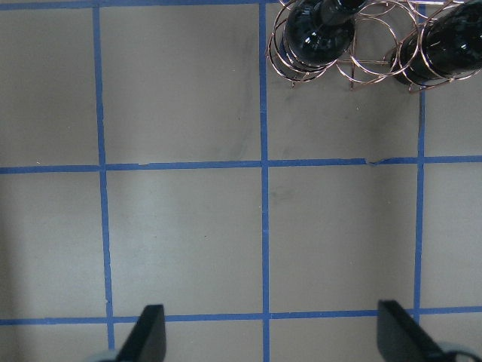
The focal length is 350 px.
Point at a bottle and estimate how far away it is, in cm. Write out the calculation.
Pixel: (318, 33)
Edge pixels: (287, 20), (351, 41)
Apparent span = sqrt((351 - 287)**2 + (41 - 20)**2) = 67 px
True span ~ 6.8 cm
Depth = focal length * true span / apparent span = 350 * 6.8 / 67 = 35.5 cm
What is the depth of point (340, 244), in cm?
53.9
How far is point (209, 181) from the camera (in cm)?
52.9
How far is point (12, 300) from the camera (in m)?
0.542
